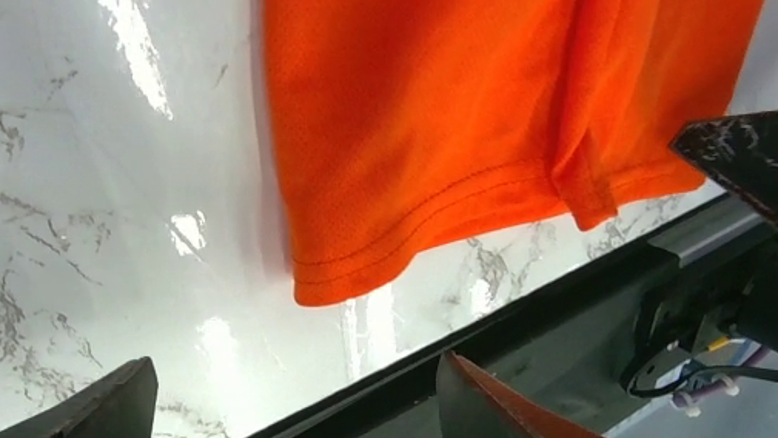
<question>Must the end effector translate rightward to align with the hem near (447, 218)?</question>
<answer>Yes.</answer>
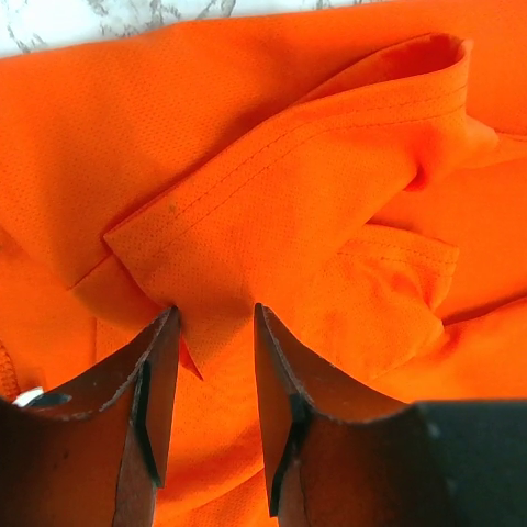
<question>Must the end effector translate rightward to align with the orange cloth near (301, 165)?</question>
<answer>Yes.</answer>
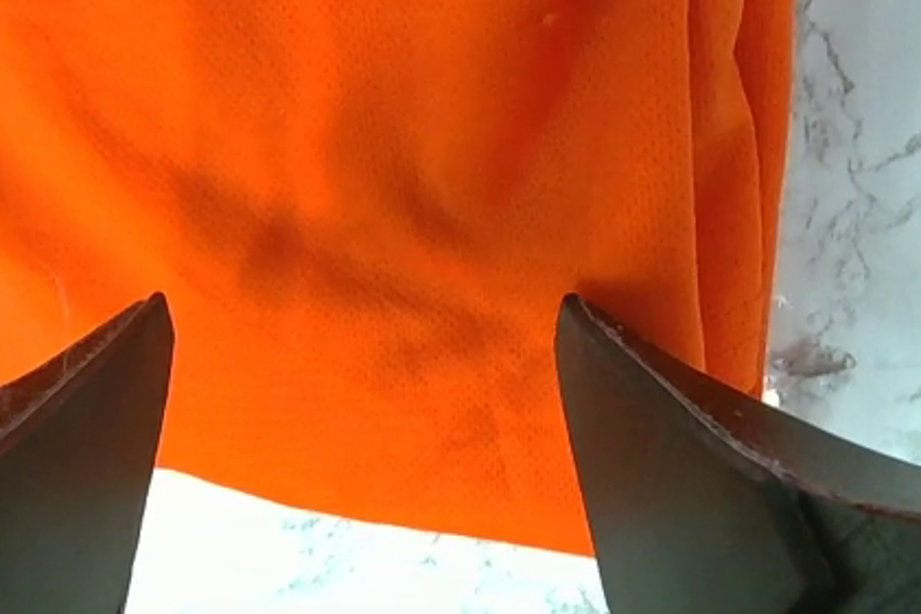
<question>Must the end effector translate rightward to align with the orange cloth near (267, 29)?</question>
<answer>No.</answer>
